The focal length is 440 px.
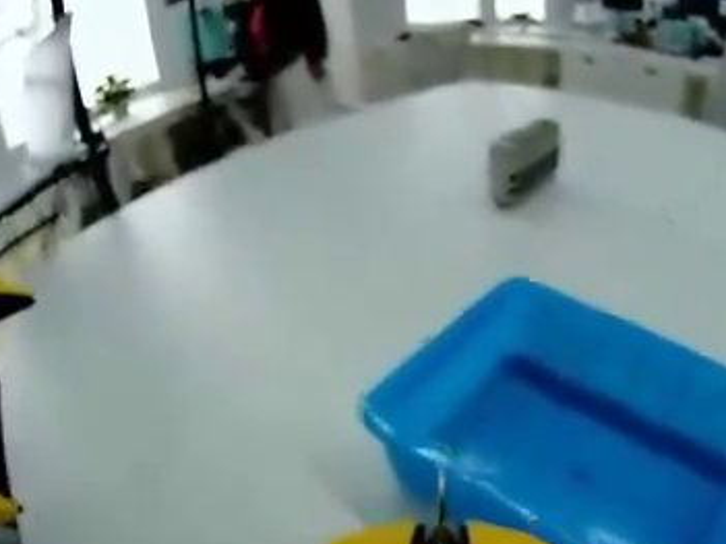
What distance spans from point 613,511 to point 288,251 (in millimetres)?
343

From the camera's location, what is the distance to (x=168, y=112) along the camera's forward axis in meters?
1.794

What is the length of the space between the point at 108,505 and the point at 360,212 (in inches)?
14.10

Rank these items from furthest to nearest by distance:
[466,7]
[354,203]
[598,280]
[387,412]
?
[466,7] > [354,203] > [598,280] > [387,412]

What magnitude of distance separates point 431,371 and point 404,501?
66 mm

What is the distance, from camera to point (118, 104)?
249.8 centimetres

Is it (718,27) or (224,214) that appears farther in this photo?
(718,27)

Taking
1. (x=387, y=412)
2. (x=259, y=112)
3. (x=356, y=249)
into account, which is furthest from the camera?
(x=259, y=112)

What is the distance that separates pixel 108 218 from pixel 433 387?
636 mm

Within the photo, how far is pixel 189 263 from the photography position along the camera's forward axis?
43.2 centimetres

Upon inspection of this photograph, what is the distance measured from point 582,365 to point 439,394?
0.268ft

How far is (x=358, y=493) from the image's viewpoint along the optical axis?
197mm

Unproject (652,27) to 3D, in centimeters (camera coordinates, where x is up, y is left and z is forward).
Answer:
(305.8, -325.5, 379.1)

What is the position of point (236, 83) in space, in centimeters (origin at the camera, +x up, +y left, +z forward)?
(94.9, 66.3, 201.9)

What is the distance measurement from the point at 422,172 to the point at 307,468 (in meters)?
0.403

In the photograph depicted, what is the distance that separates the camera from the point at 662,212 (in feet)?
1.247

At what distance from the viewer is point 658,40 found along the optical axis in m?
3.817

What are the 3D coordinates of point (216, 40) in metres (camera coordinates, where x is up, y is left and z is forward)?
(0.939, 0.627, 1.540)

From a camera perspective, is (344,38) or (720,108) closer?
(720,108)

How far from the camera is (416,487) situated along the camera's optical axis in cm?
18.1

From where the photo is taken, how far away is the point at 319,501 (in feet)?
0.644

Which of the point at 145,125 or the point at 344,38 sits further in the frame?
the point at 344,38

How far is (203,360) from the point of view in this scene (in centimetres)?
30.2
